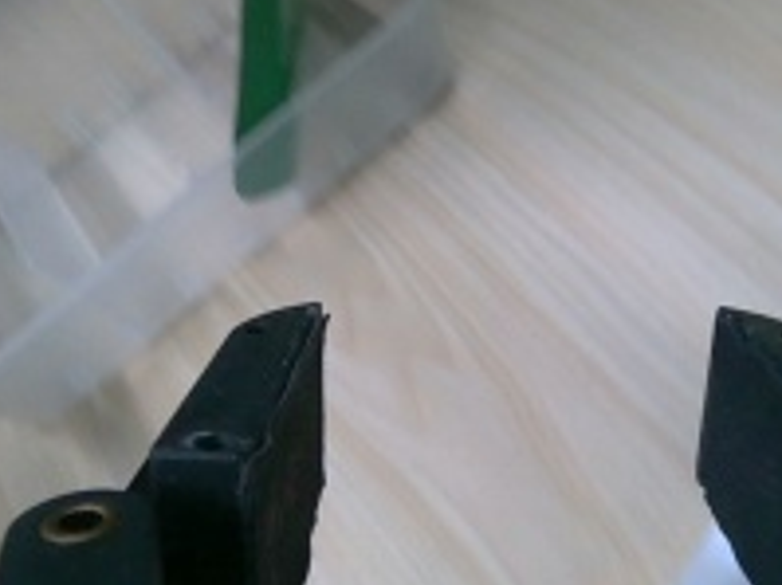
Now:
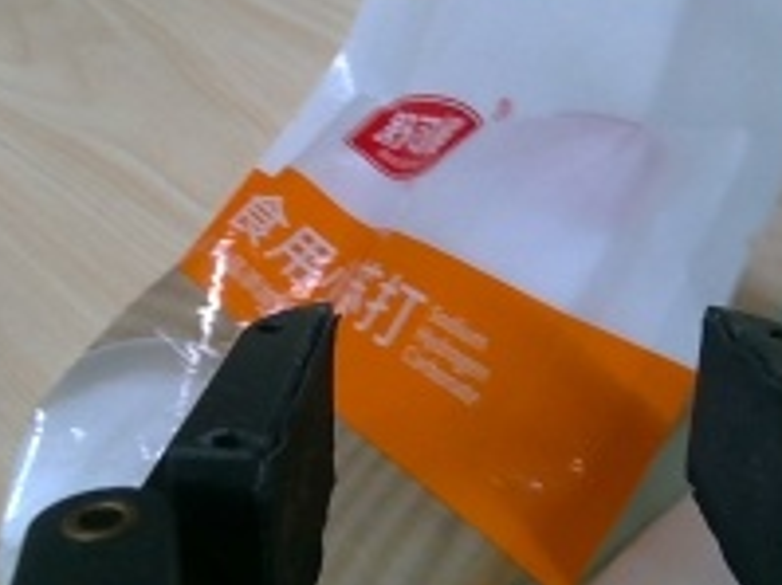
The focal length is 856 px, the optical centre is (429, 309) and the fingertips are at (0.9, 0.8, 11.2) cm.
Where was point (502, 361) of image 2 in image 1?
out of view
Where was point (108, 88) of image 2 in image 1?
[441, 422]
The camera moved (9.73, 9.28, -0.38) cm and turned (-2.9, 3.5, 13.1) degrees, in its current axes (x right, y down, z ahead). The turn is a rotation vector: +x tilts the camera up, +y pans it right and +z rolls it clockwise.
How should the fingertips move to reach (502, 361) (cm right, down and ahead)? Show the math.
In image 1: out of view, so can't triangulate
Depth by eye ≈ 14.8 cm
Right of the camera = (x - centre x) × depth / focal length = (502 - 429) × 14.8 / 856 = 1.3 cm
Down from the camera = (y - centre y) × depth / focal length = (361 - 309) × 14.8 / 856 = 0.9 cm
From the fingertips = (right, down, depth) - fingertips = (1.3, 0.9, 14.8) - (0.9, 0.8, 11.2) = (0.4, 0.1, 3.6) cm
Would closing now pinch that exact spot? no
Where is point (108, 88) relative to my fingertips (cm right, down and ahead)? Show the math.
In image 1: (441, 422)
Lens distortion: small
Without the rotation = (441, 422) rotated by (2.9, -3.5, -13.1) degrees = (409, 379)
Disparity in x = 409 - 108 = 301 px
Pixels from centre = 409 - 429 = -20 px
Depth = (focal length × move right - pixels from centre × move ahead) / disparity = (856 × 9.73 - (-20) × (-0.38)) / 301 = (8328.88 - 7.6) / 301 = 8321.28 / 301 = 27.6 cm
Right of the camera = (x - centre x) × depth / focal length = (108 - 429) × 27.6 / 856 = -10.3 cm
Down from the camera = (y - centre y) × depth / focal length = (88 - 309) × 27.6 / 856 = -7.1 cm
From the fingertips = (right, down, depth) - fingertips = (-10.3, -7.1, 27.6) - (0.9, 0.8, 11.2) = (-11.2, -7.9, 16.4) cm
Would closing now pinch that exact spot? no
